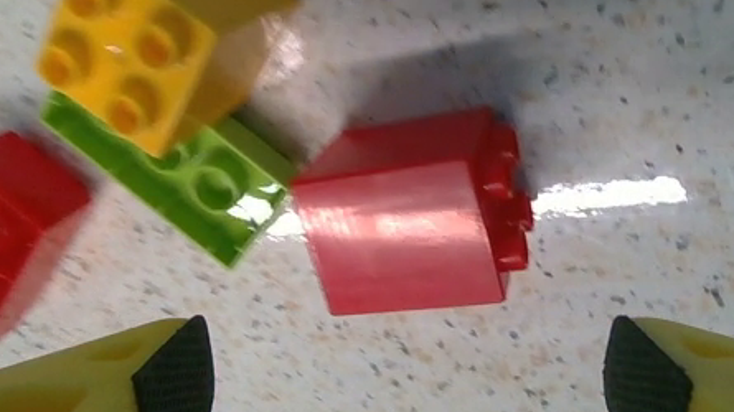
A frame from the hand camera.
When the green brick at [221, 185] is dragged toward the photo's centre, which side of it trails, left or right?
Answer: Left.
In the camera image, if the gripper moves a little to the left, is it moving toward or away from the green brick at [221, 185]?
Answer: Toward.
